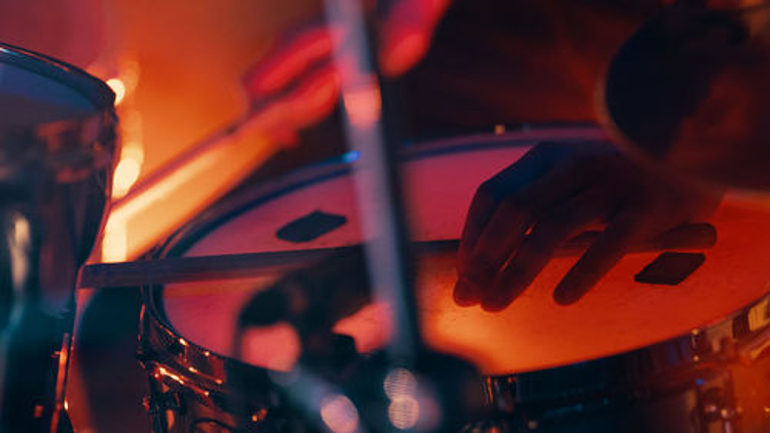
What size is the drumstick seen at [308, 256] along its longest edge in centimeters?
It comes to about 38.0 centimeters.
